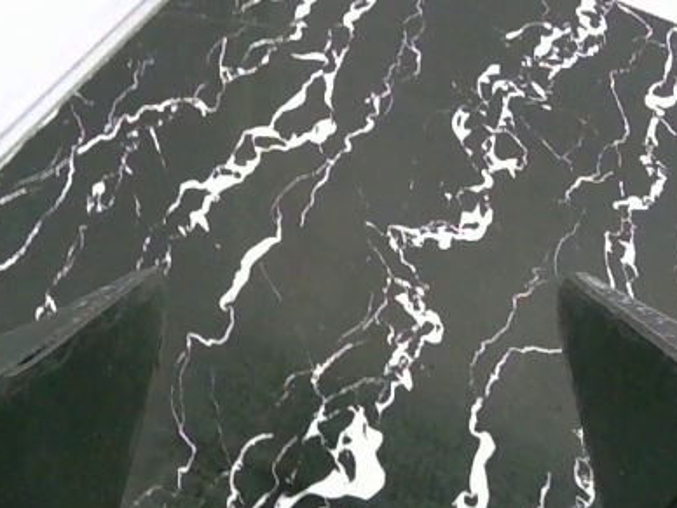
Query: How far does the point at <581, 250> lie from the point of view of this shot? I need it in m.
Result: 0.381 meters
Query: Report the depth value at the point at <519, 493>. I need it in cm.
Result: 30.7 centimeters
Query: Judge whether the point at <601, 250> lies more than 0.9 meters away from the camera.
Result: nope
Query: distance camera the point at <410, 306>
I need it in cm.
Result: 35.1 centimeters
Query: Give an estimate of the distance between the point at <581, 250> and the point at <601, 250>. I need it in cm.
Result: 1.2 centimeters
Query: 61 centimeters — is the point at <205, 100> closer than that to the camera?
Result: yep
